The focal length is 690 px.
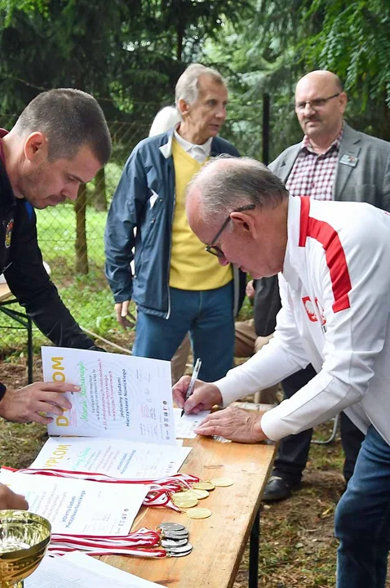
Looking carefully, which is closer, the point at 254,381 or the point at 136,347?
the point at 254,381

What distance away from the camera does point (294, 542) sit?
321cm

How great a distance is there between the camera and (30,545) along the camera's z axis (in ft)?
3.55

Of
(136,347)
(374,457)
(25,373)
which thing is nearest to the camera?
(374,457)

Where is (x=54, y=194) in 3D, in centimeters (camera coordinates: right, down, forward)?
(-42, -29, 204)

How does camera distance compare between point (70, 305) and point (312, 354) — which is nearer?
point (312, 354)

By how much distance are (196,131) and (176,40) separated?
435cm

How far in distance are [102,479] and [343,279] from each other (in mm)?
785

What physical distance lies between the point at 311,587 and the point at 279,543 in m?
0.36

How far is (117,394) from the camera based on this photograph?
76.0 inches

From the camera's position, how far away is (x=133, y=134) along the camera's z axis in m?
6.50

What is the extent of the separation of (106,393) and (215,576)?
698 millimetres

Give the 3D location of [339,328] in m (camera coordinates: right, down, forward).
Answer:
(0.37, 0.09, 1.77)

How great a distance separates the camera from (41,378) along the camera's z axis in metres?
5.41

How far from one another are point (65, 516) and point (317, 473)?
2620 mm

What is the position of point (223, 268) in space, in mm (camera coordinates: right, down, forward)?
(144, -132, 3549)

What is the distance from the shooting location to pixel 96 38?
666 cm

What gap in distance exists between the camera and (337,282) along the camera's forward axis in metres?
1.76

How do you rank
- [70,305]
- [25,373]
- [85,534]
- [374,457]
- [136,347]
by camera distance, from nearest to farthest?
[85,534] < [374,457] < [136,347] < [25,373] < [70,305]

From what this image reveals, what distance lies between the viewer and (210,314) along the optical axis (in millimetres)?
3590

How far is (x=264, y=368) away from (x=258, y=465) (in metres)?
0.44

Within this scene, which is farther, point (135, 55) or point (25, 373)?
point (135, 55)

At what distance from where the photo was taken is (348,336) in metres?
1.76
